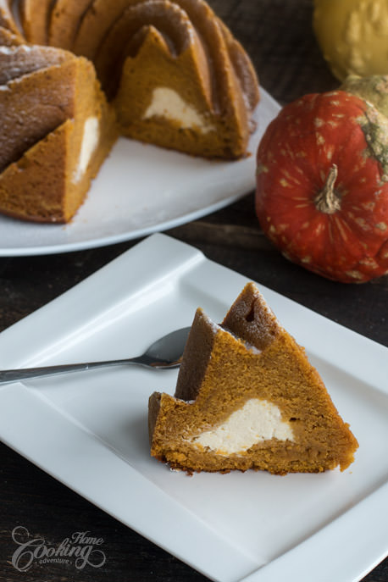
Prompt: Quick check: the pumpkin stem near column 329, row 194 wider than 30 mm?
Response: No

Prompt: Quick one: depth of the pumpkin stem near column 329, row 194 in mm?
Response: 611

